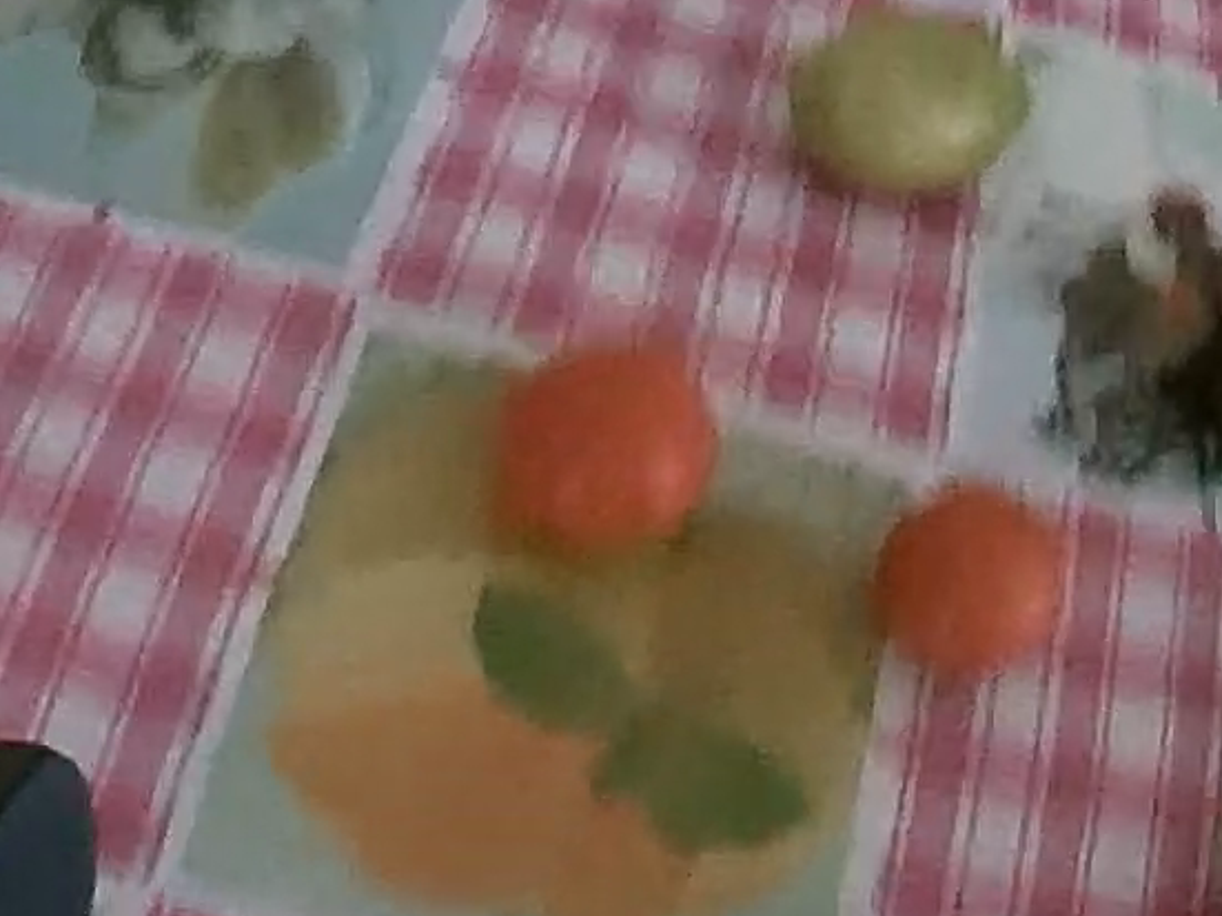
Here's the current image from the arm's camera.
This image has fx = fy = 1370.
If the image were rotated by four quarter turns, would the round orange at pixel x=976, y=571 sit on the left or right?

right

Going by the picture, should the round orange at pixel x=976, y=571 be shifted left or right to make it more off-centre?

right

